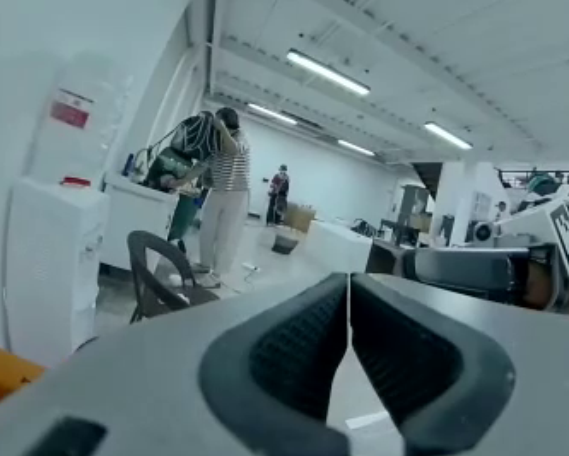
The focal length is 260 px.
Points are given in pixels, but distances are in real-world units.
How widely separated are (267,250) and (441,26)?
381.9cm

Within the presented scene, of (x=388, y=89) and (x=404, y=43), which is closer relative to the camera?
(x=404, y=43)

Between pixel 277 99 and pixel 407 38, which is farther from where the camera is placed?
pixel 277 99

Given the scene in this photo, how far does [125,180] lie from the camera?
1.75 meters

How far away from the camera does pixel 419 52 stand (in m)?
2.00

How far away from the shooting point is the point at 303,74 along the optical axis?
347.7 centimetres

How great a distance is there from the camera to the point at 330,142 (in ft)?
15.89

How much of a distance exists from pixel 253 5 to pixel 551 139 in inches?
196.36

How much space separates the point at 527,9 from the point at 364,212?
178.13 inches

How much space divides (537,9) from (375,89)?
260.7cm

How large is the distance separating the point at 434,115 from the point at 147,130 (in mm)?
4294

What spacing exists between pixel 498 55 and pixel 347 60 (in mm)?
1867

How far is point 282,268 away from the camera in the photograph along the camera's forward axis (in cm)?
358.7

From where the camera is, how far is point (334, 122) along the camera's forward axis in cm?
457.4

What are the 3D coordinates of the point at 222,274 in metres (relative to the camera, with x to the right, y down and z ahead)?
(-0.648, 0.494, 2.866)

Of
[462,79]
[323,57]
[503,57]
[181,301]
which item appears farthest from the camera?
[323,57]

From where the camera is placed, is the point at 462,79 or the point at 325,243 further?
the point at 325,243

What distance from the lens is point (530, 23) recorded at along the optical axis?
1.03 metres

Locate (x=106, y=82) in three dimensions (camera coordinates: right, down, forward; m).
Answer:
(-0.632, -0.439, 0.733)

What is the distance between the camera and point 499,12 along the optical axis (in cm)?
110.3

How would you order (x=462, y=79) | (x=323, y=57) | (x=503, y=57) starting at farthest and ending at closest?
(x=323, y=57)
(x=462, y=79)
(x=503, y=57)

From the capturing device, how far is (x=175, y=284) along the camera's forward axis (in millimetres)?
1421

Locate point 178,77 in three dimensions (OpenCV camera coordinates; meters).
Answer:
(-1.561, -1.956, 3.141)
